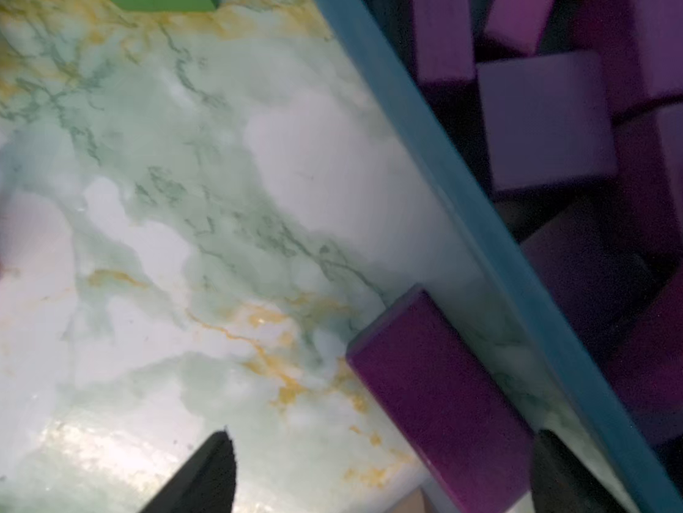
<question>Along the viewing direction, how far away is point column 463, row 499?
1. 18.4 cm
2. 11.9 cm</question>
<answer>2</answer>
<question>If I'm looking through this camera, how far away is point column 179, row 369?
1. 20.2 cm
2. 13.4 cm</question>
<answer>2</answer>
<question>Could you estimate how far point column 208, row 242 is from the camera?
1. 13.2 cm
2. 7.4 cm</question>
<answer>1</answer>
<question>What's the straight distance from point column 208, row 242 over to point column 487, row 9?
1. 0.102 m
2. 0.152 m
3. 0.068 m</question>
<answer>1</answer>
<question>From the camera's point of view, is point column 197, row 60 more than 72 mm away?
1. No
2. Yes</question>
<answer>2</answer>
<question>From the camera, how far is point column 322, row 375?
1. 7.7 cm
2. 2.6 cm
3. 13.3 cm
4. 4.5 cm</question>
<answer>3</answer>
